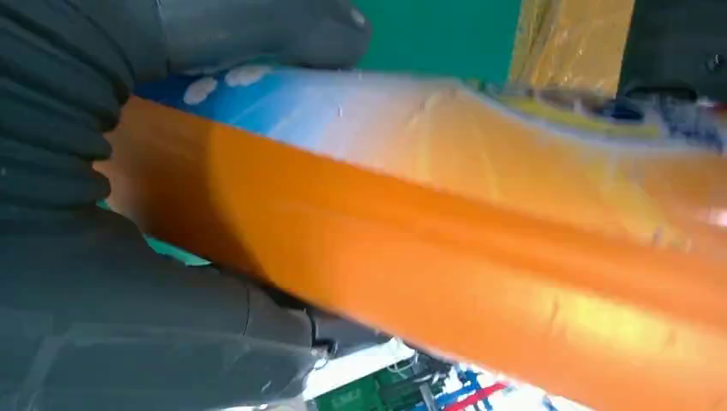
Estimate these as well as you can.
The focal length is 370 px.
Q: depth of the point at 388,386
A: approx. 214.6 cm
